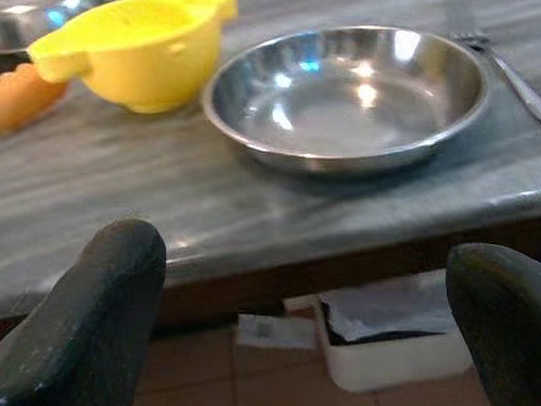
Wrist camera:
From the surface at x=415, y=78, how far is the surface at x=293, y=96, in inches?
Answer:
3.2 inches
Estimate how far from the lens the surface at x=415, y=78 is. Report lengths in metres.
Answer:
0.292 metres
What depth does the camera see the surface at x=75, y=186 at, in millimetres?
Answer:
270 millimetres
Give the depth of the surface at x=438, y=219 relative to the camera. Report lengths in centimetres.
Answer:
22.3 centimetres
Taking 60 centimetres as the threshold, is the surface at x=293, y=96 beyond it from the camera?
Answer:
nope
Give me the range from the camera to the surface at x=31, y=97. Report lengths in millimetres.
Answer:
321 millimetres
